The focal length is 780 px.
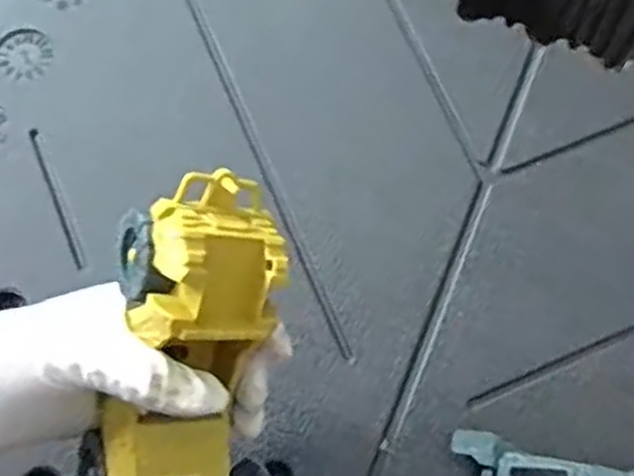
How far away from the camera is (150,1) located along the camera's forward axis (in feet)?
1.916

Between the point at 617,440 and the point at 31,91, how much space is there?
450 millimetres

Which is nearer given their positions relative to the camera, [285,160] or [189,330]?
[189,330]

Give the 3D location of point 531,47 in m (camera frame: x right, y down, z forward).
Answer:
(0.151, -0.133, 0.545)

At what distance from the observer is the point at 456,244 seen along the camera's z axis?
1.637 ft

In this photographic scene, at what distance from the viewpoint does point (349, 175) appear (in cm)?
52.9

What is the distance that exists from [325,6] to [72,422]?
34.3cm

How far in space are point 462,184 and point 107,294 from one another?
24.4 centimetres

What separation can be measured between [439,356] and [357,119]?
6.90 inches

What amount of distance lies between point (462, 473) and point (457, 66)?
278mm

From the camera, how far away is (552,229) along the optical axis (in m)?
0.495

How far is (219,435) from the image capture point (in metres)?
0.371

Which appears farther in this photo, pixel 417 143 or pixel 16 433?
pixel 417 143

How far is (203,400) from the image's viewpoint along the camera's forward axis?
1.089ft

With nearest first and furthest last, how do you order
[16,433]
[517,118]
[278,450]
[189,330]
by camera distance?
1. [189,330]
2. [16,433]
3. [278,450]
4. [517,118]

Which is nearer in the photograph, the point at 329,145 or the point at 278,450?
the point at 278,450

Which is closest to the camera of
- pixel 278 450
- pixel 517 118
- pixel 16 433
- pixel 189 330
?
pixel 189 330

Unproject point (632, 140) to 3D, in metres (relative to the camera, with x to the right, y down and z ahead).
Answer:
(0.214, -0.066, 0.513)

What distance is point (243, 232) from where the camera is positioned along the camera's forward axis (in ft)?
1.090

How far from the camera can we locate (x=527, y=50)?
21.44 inches

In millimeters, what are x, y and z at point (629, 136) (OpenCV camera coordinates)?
(213, -69, 515)

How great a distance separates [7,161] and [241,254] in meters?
0.293

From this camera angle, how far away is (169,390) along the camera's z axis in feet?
1.066
